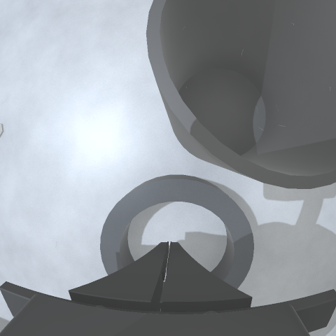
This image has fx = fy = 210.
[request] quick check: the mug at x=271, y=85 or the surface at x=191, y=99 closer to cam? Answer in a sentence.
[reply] The mug at x=271, y=85 is the nearer one.
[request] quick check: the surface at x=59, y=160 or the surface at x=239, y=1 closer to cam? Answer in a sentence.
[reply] The surface at x=239, y=1 is the nearer one.
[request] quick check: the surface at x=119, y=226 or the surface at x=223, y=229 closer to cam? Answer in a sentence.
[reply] The surface at x=119, y=226 is the nearer one.
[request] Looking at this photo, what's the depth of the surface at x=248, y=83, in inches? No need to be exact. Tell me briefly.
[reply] Maybe 5 inches.
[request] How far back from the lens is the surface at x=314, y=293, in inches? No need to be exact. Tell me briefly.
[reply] 6 inches or so.
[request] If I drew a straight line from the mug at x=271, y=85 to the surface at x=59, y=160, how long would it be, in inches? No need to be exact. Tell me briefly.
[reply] Around 6 inches.
